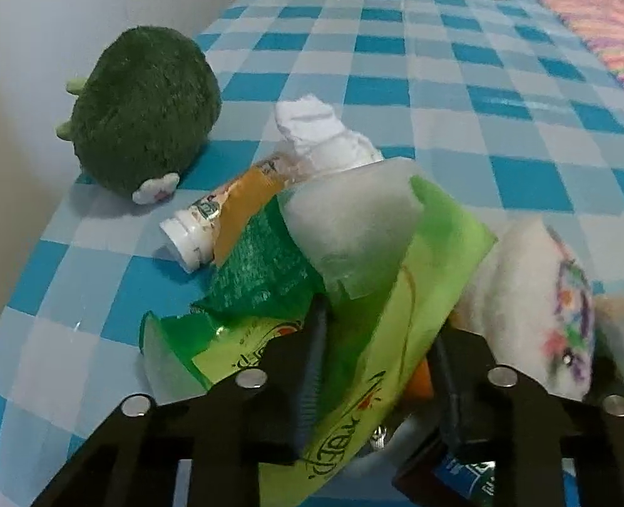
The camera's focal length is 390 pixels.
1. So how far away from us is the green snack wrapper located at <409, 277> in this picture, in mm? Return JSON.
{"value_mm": 91}
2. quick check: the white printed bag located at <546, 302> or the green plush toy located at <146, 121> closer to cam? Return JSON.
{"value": "white printed bag"}
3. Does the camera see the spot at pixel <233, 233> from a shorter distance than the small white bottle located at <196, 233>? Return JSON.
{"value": true}
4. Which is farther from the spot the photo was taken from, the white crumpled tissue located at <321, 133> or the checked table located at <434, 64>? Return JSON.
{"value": "checked table"}
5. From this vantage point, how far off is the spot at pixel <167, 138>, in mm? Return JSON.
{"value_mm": 210}
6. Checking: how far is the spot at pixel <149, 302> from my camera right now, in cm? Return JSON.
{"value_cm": 19.8}
